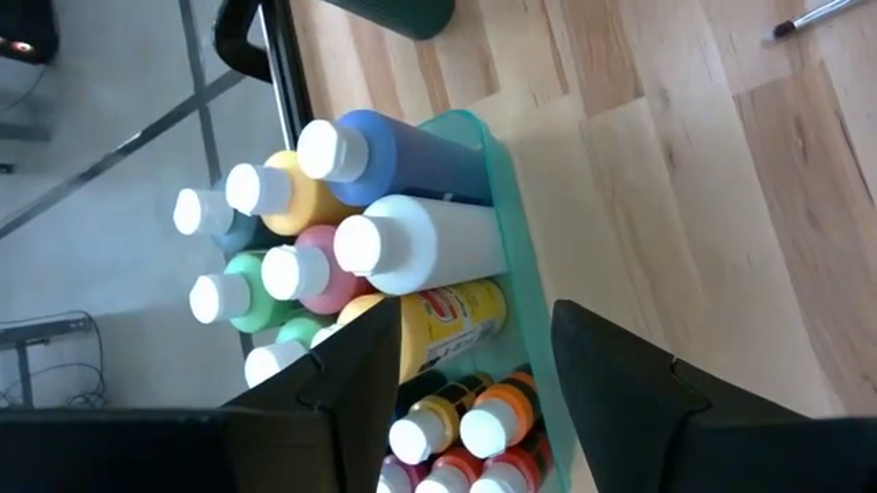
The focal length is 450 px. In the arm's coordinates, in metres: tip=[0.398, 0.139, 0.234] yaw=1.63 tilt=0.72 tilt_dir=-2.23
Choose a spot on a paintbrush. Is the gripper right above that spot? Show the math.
Paintbrush: at (784, 29)
Spot straight below the gripper: (641, 305)
Gap right in the picture ≈ 0.084 m
Gap up in the picture ≈ 0.155 m
Picture right, in the arm's axes = (cos(yaw), sin(yaw)) = (cos(1.63), sin(1.63)) = (-0.059, 0.998)
Picture up, in the arm's axes = (-sin(yaw), cos(yaw)) = (-0.998, -0.059)
Move = gap right × picture right + gap up × picture up = 0.084 × (-0.059, 0.998) + 0.155 × (-0.998, -0.059) = (-0.160, 0.075) m
Target = tip + move = (0.398, 0.139) + (-0.160, 0.075) = (0.238, 0.214) m
Length of the move = √((-0.160)² + 0.075²) = 0.177 m
Lined up (within 0.02 m)? 0.177 ≥ 0.02, so no
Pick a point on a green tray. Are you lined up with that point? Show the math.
Green tray: at (510, 349)
Spot straight below the gripper: (641, 305)
Gap right in the picture ≈ -0.093 m
Gap up in the picture ≈ -0.034 m
Picture right, in the arm's axes = (cos(yaw), sin(yaw)) = (cos(1.63), sin(1.63)) = (-0.059, 0.998)
Picture up, in the arm's axes = (-sin(yaw), cos(yaw)) = (-0.998, -0.059)
Move = gap right × picture right + gap up × picture up = -0.093 × (-0.059, 0.998) + (-0.034) × (-0.998, -0.059) = (0.039, -0.091) m
Target = tip + move = (0.398, 0.139) + (0.039, -0.091) = (0.437, 0.048) m
Length of the move = √(0.039² + (-0.091)²) = 0.099 m
Lined up (within 0.02 m)? 0.099 ≥ 0.02, so no
